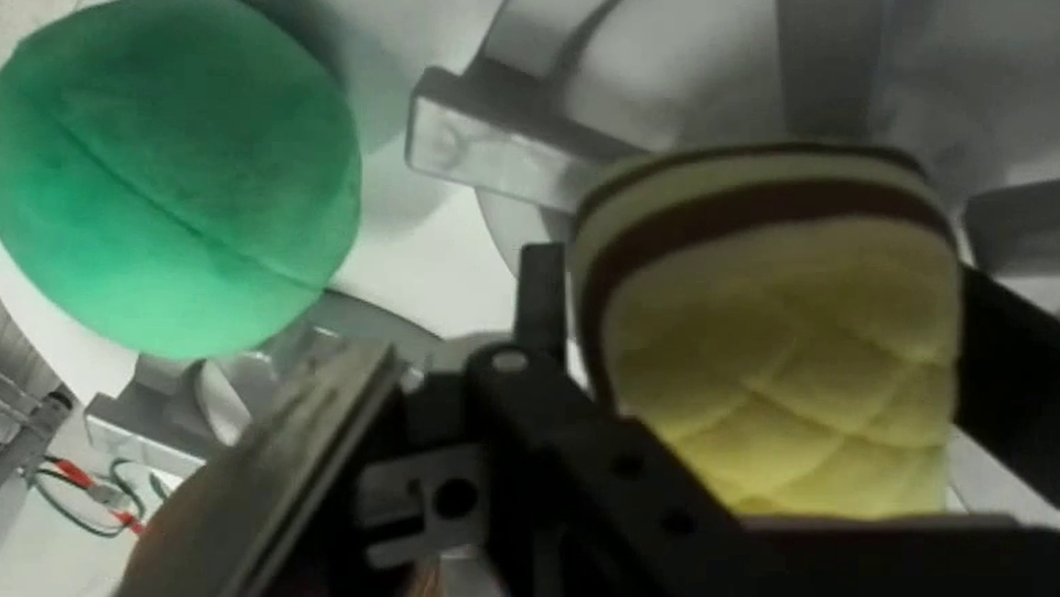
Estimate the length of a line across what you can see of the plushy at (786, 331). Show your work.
Real span ≈ 5.2 cm
Endpoints: (574, 331), (961, 331)
Span in pixels = 961 - 574 = 387 px
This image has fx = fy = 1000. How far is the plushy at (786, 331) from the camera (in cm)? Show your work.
Distance = focal length * real span / span in pixels = 1000 * 5.2 / 387 = 13.4 cm
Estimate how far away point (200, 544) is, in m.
0.09
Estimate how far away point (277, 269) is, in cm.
17.3
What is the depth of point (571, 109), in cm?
18.0
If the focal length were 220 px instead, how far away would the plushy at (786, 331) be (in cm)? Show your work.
Distance = focal length * real span / span in pixels = 220 * 5.2 / 387 = 3.0 cm
